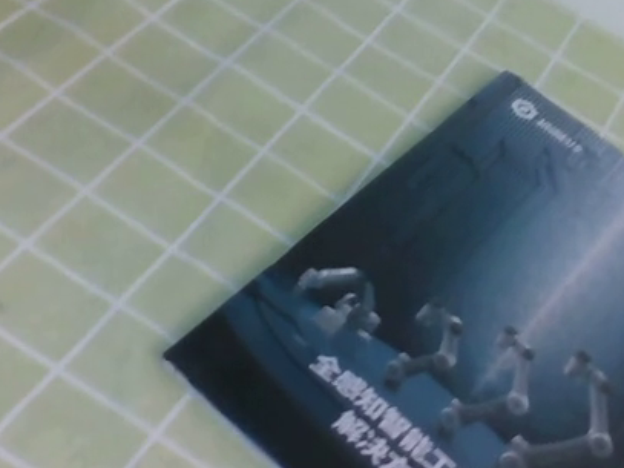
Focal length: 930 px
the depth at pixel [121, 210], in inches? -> It's 16.8in away.
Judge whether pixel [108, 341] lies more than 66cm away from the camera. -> No.
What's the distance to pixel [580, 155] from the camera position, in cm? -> It's about 52.6cm away.
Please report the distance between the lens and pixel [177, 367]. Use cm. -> It's 38.8cm away.
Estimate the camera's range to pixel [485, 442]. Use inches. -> Depth: 15.8in.
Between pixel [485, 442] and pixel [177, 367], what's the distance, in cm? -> ~13.7cm
